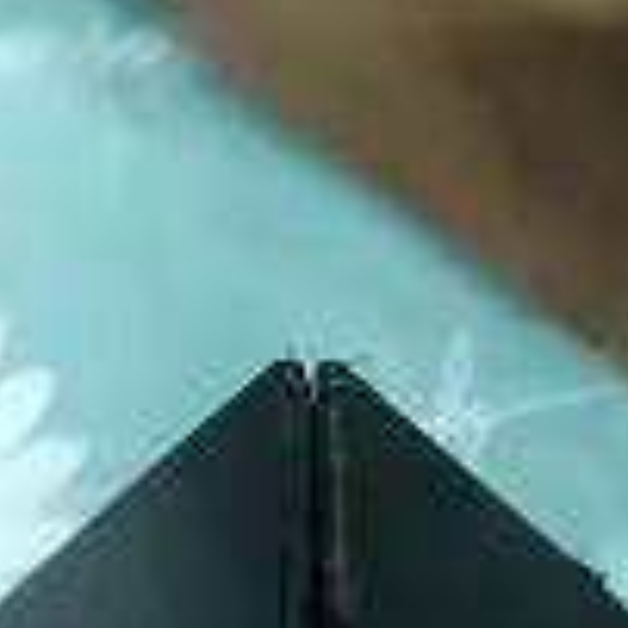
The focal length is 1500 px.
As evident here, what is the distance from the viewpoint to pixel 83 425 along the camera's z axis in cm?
37.2

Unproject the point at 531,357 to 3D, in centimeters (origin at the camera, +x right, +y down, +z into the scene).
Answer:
(6.6, 1.3, 45.5)

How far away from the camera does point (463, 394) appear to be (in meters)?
0.440

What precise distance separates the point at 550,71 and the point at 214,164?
12.0cm

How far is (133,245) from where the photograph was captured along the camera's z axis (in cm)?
38.2

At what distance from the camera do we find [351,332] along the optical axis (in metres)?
0.419

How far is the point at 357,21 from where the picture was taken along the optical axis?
1.385 feet

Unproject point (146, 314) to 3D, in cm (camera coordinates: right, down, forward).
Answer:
(-4.3, 0.0, 38.3)

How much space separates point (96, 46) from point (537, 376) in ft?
0.558

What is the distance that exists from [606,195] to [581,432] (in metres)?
0.074

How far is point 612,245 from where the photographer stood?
18.41 inches

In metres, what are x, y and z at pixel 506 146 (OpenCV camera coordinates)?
(0.058, -0.051, 0.450)

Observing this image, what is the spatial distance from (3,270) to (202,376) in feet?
0.200

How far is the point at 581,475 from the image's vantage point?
464mm

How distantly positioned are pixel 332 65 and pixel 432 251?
62mm

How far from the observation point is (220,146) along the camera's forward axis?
0.397 meters

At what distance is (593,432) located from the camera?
468mm
